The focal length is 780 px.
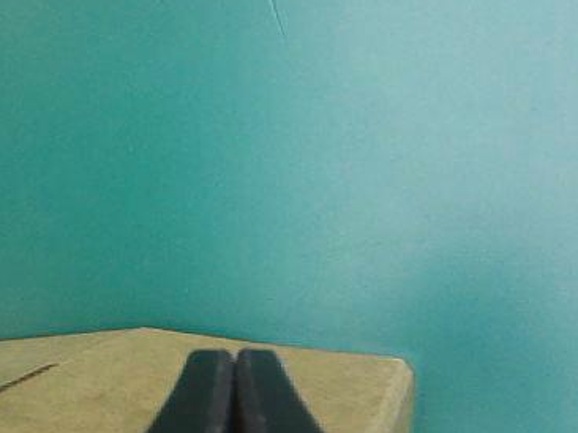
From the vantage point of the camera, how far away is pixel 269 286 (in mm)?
307

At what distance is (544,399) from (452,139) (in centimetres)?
9.6

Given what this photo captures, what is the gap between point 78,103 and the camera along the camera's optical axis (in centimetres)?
32.9

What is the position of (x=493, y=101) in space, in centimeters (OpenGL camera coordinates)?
(7.3, 4.2, -28.9)

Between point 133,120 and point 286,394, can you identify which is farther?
point 133,120

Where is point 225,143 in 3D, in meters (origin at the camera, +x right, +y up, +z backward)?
(-0.026, 0.030, -0.315)

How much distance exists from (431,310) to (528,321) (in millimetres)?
32

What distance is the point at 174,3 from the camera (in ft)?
1.056

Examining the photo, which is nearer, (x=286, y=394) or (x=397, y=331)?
(x=286, y=394)

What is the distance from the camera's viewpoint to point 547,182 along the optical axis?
28.4 cm

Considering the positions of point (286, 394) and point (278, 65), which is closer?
point (286, 394)

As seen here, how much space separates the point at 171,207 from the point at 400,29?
0.114 metres

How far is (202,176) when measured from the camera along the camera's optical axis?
316mm

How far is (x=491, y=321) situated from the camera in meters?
0.286

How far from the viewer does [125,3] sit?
328 mm

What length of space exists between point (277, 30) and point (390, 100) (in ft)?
0.177

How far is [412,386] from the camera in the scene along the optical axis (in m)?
0.288

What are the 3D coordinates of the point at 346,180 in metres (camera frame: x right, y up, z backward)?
(0.022, 0.014, -0.301)

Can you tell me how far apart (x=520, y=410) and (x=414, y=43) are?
137 mm

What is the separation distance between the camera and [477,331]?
28.7 cm
